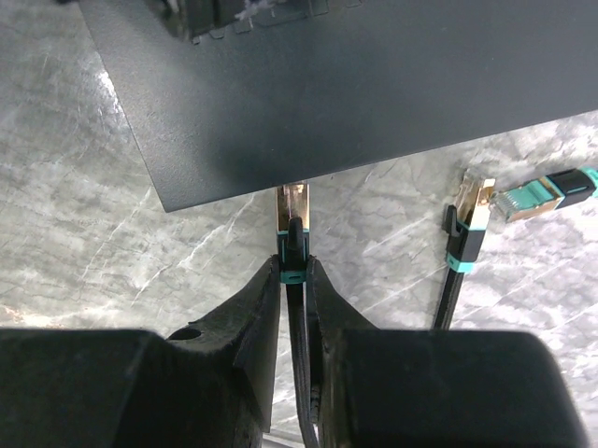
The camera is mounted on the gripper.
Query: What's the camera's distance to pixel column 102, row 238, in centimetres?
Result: roughly 14.6 centimetres
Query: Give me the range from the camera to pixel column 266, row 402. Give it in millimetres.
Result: roughly 101 millimetres
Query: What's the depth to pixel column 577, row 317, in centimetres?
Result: roughly 19.4 centimetres
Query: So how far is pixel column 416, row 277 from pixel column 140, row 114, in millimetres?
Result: roughly 131 millimetres
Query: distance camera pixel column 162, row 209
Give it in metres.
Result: roughly 0.143 metres
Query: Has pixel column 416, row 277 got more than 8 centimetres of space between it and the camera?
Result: yep
